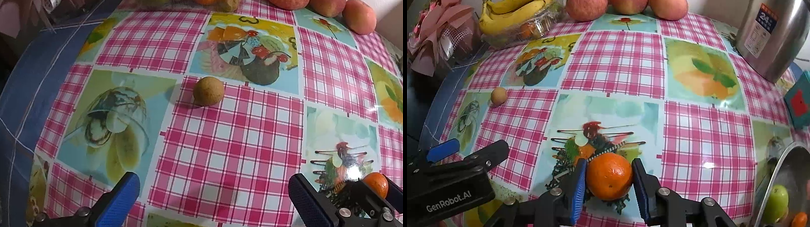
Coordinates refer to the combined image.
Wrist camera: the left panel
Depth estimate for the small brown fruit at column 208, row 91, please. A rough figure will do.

14 centimetres.

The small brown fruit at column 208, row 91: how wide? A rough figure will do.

3 centimetres.

